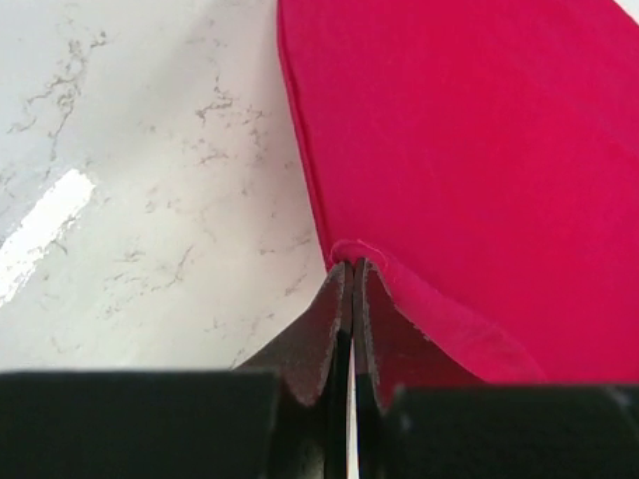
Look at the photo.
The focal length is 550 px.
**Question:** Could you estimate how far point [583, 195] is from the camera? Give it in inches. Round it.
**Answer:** 17 inches

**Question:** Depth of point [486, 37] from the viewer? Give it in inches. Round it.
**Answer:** 16 inches

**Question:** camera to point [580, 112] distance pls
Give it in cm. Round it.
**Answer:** 44 centimeters

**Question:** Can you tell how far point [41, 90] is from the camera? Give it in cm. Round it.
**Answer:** 31 centimeters

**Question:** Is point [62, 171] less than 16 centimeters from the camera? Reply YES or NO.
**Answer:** NO

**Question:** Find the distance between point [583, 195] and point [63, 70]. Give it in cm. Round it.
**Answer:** 39 centimeters

